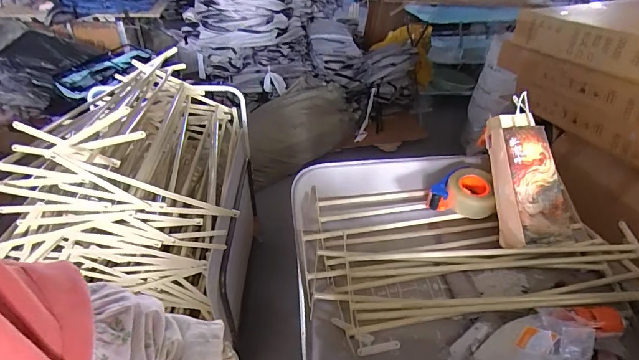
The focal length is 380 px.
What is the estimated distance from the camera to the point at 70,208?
37.61 inches

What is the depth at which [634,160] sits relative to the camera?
45.00 inches

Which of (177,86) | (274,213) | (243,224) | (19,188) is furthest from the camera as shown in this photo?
(274,213)

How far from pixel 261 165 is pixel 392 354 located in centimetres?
203.1

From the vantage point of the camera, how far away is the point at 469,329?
0.80 metres

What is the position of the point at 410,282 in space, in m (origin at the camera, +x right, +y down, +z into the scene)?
(0.219, 0.246, 0.913)

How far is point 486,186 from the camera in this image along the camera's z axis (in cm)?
102.1

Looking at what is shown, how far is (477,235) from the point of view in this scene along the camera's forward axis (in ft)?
3.38

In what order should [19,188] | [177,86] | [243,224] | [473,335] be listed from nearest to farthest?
[473,335], [19,188], [177,86], [243,224]

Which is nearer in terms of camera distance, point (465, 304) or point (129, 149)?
point (465, 304)

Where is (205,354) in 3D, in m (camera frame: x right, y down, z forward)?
(-0.103, 0.157, 0.342)

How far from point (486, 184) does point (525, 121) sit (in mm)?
187

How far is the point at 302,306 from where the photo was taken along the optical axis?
90.0 cm

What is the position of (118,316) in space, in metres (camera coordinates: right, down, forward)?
(-0.167, 0.113, 0.315)

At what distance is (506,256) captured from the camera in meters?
0.92

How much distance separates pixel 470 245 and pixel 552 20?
2.589 feet

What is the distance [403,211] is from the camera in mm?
1051

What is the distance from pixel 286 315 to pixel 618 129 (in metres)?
1.55

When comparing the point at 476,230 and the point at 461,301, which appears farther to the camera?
the point at 476,230

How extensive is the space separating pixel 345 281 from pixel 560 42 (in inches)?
40.82

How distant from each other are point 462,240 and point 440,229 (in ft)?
0.20

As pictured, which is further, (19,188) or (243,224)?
(243,224)

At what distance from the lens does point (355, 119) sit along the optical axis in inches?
115.64
